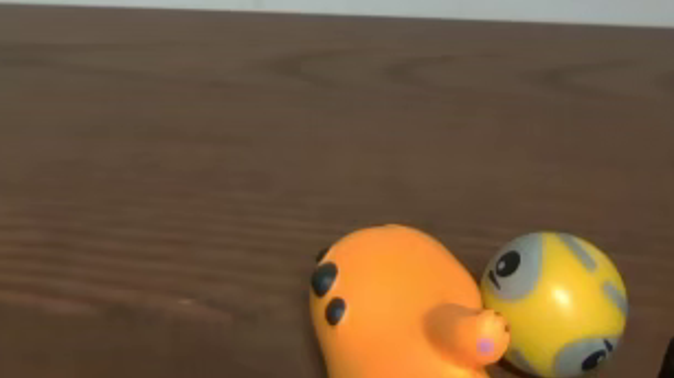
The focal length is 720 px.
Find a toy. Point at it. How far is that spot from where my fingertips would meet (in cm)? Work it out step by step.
Where the fingertips would meet: pixel (297, 377), depth ≈ 9.5 cm
Toy: pixel (552, 280), depth ≈ 28.1 cm
Forward = object depth - fingertip depth = 28.1 - 9.5 = 18.6 cm
Right of the fingertips ≈ 9.9 cm
Down from the fingertips ≈ 2.8 cm
Distance = sqrt(forward^2 + right^2 + down^2) = sqrt(18.6^2 + 9.9^2 + 2.8^2) = 21.3 cm
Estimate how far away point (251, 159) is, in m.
0.426
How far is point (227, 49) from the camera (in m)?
0.549
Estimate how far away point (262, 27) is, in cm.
58.7
